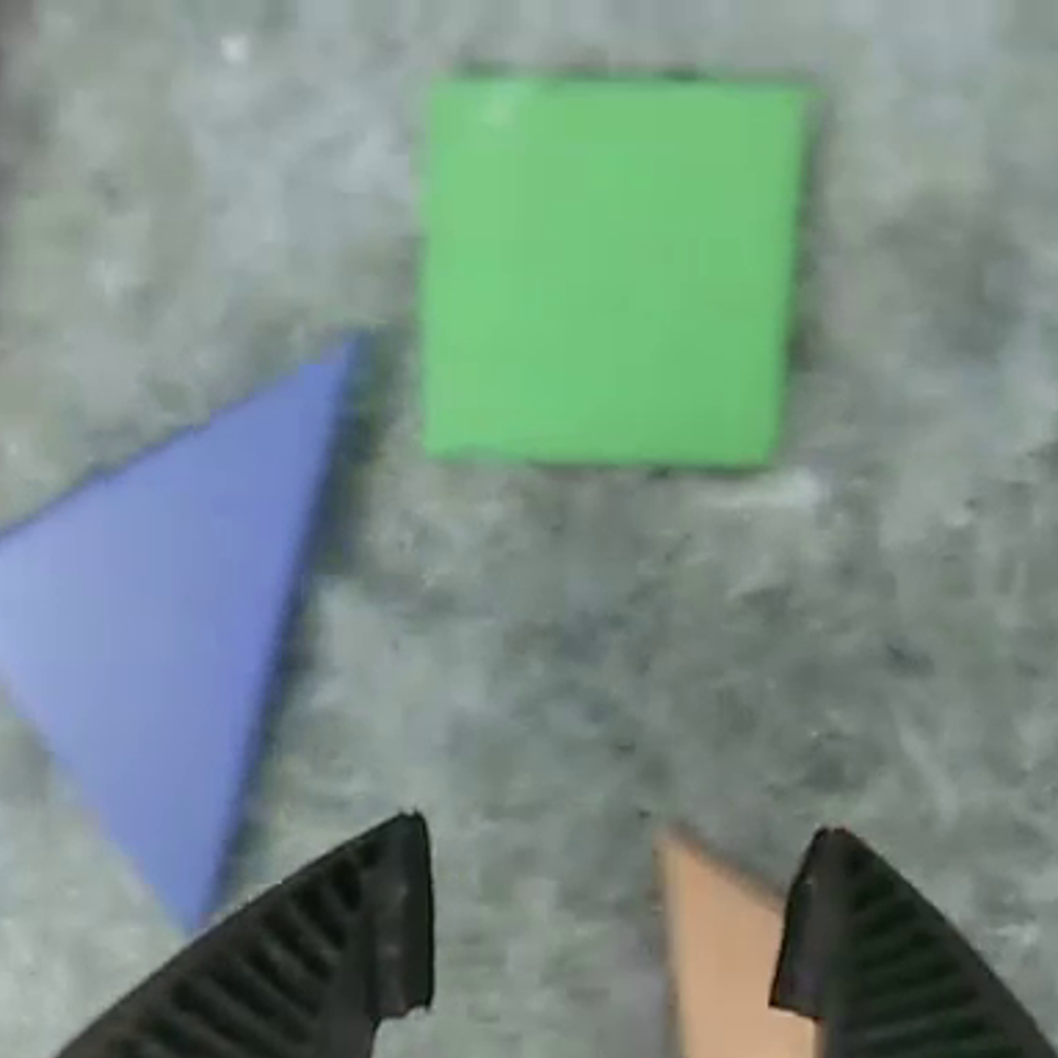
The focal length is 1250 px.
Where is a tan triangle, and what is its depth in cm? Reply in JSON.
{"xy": [752, 1051], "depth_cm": 15.4}
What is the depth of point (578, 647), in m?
0.14
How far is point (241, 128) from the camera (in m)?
0.12
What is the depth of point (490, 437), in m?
0.13
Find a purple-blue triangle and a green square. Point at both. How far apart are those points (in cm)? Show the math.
Purple-blue triangle: pixel (131, 609), depth: about 13.4 cm
Green square: pixel (609, 249), depth: about 12.4 cm
Difference across the image: about 6.1 cm
Depth difference = 13.4 - 12.4 = 1.0 cm
Distance = sqrt(difference across the image^2 + depth difference^2) = sqrt(6.1^2 + 1.0^2) = 6.2 cm
